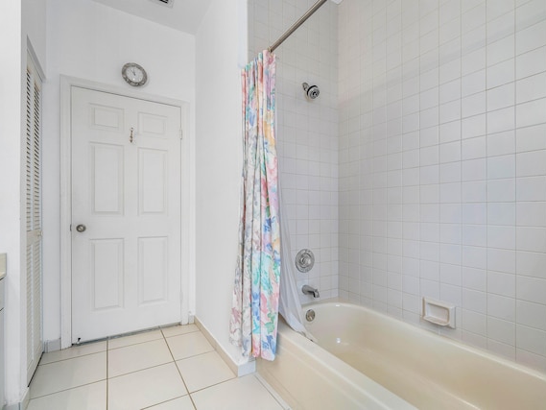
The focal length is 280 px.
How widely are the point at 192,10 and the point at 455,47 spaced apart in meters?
1.92

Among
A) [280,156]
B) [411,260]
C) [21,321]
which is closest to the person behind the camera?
[21,321]

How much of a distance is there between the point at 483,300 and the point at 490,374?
0.34 metres

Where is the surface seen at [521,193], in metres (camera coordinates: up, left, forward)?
(0.05, -1.16, 1.25)

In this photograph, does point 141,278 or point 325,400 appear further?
point 141,278

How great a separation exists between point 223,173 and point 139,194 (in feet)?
2.85

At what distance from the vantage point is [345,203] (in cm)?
223

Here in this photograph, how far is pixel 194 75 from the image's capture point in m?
2.56

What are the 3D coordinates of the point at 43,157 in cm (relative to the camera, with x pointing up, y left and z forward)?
(33, 161, 201)

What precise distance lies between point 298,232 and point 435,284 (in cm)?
95

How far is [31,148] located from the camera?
169 cm

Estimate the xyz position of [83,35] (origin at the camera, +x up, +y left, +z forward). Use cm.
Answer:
(129, 143, 215)

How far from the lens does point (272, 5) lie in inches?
80.0

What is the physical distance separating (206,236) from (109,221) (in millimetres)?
773

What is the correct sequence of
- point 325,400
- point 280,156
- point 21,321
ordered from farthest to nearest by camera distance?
1. point 280,156
2. point 21,321
3. point 325,400

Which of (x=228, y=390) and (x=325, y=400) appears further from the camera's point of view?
(x=228, y=390)

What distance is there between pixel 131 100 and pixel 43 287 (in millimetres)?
1544

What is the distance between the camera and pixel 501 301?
4.34 ft

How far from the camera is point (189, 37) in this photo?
2547mm

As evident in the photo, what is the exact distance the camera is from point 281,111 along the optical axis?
2.08 meters

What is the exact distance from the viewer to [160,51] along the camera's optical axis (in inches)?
95.9

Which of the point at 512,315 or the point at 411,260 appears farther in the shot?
the point at 411,260

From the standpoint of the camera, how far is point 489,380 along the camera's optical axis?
50.7 inches
